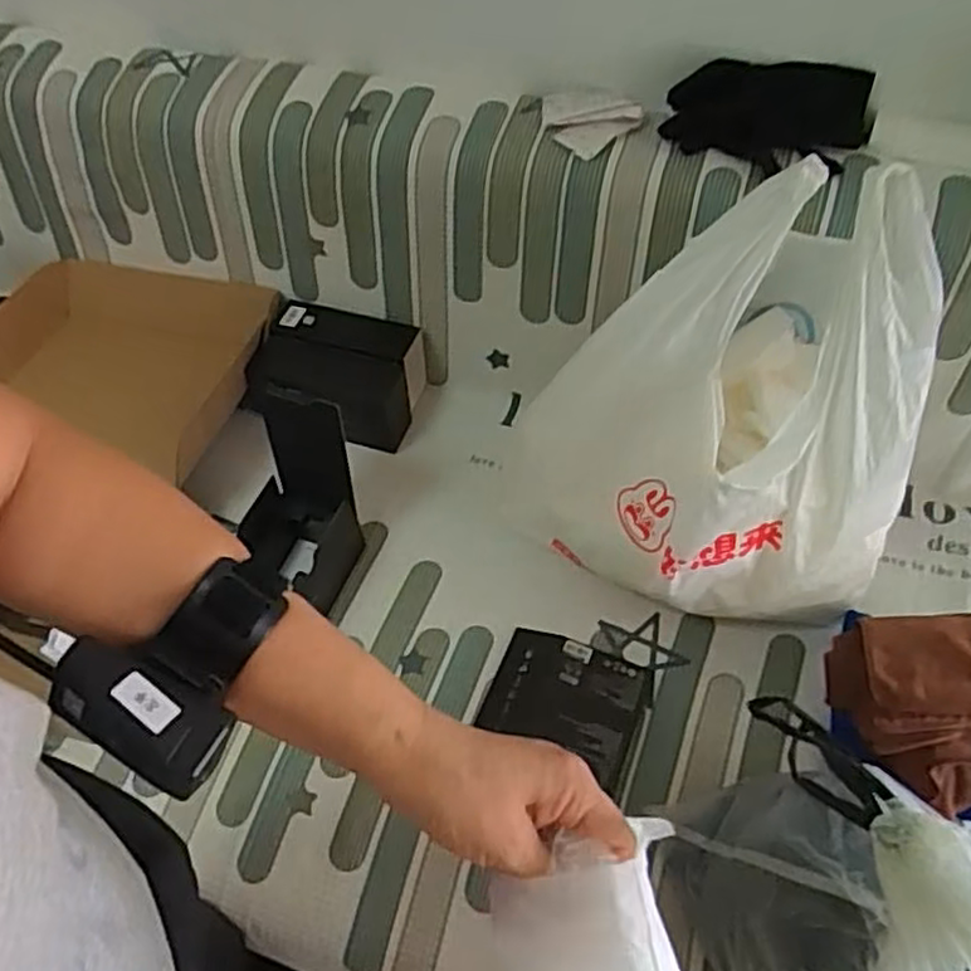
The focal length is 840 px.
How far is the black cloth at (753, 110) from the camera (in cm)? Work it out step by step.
Edges: (659, 127), (869, 138)
True size ≈ 21.3 cm
Apparent size = √((869 − 659)² + (138 − 127)²) = 210 px
Distance from the camera = focal length × true size ÷ apparent size = 840 × 21.3 ÷ 210 = 85.2 cm
